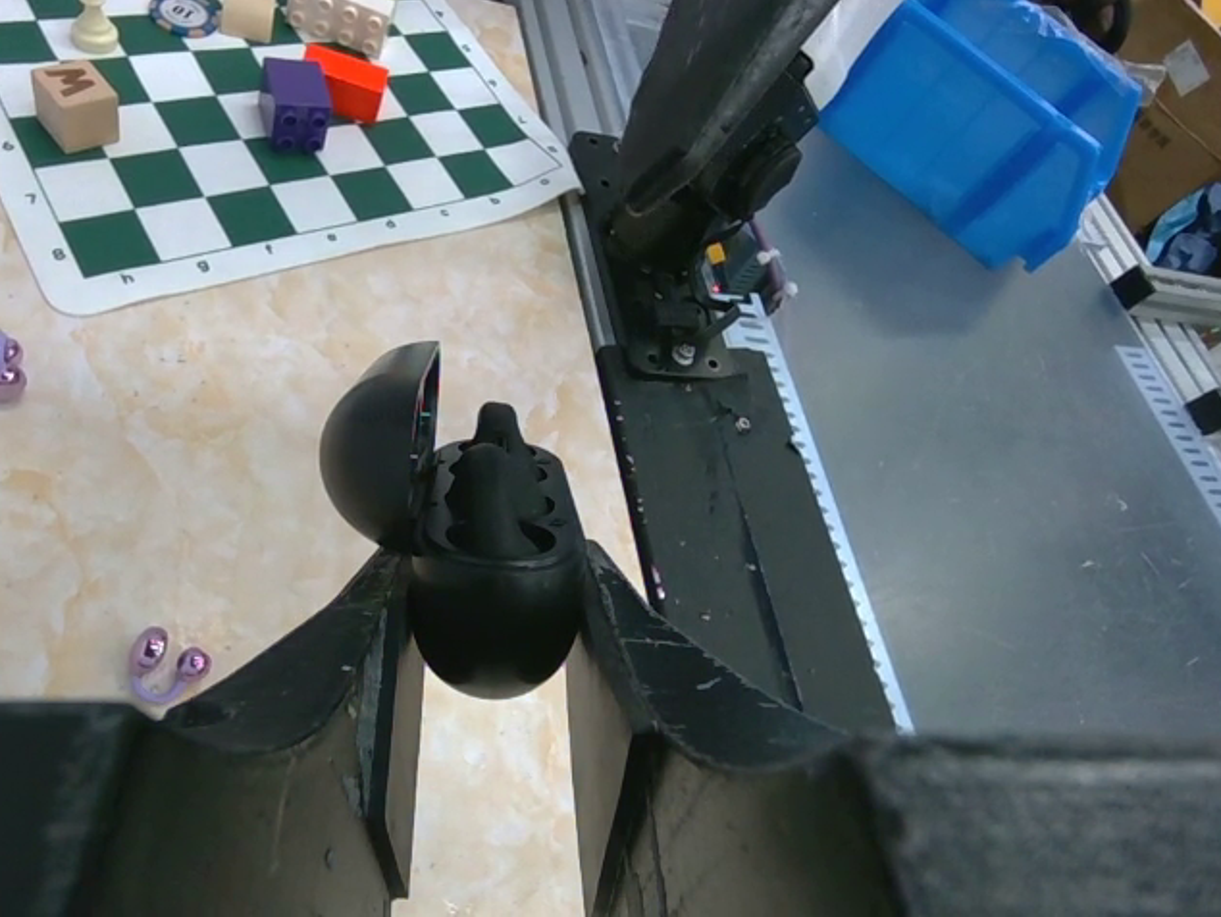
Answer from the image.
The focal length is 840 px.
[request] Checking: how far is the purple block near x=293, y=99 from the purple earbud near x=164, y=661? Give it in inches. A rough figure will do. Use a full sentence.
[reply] The Euclidean distance from the purple block near x=293, y=99 to the purple earbud near x=164, y=661 measures 12 in.
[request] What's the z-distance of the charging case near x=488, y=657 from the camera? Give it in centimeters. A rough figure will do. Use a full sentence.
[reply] The charging case near x=488, y=657 has a depth from the camera of 11 cm.
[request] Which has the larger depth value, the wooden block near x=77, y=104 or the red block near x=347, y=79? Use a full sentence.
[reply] Given the wooden block near x=77, y=104 and the red block near x=347, y=79, the farther one from the lens is the red block.
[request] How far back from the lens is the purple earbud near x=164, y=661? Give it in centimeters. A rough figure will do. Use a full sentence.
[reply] From where the picture was taken, the purple earbud near x=164, y=661 is about 32 cm away.
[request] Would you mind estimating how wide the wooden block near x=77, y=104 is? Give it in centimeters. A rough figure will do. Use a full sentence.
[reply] The physical width of the wooden block near x=77, y=104 comes out to 4 cm.
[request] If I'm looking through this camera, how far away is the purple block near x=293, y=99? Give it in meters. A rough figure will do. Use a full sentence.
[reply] The estimated depth of the purple block near x=293, y=99 from the camera is 0.46 m.
